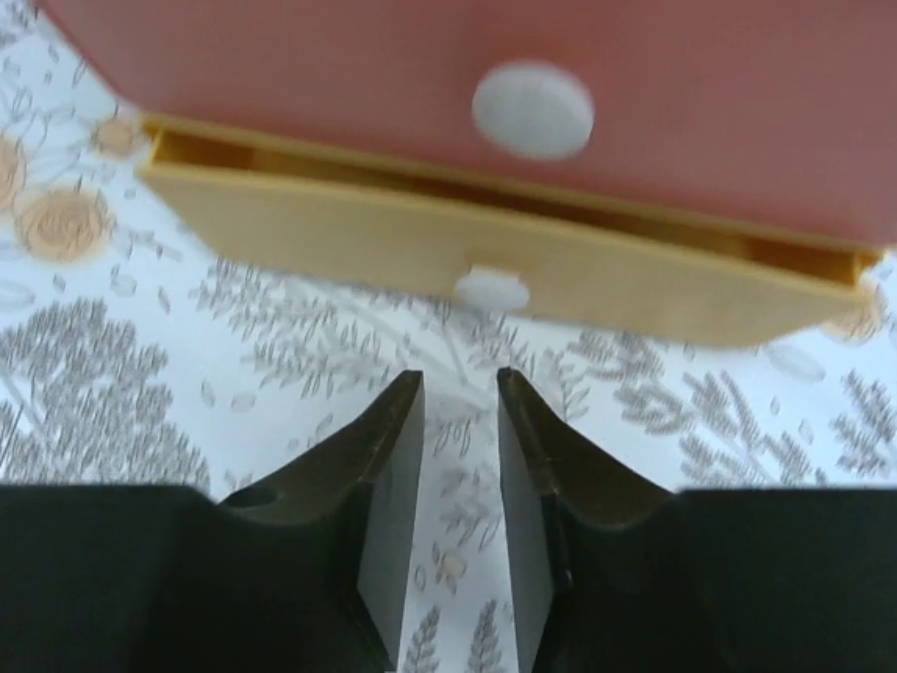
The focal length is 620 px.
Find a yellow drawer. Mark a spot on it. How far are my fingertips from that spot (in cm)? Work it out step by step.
Where the fingertips would meet: at (458, 384), depth ≈ 14.9 cm
Yellow drawer: at (285, 211), depth ≈ 15.8 cm
Ahead = object depth - fingertip depth = 15.8 - 14.9 = 0.9 cm
Right of the fingertips ≈ -4.5 cm
Down from the fingertips ≈ -4.3 cm
Total distance = sqrt(ahead^2 + right^2 + down^2) = sqrt(0.9^2 + (-4.5)^2 + (-4.3)^2) = 6.3 cm
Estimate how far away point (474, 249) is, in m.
0.160
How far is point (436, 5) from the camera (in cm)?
9.3
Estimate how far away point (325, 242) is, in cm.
17.6
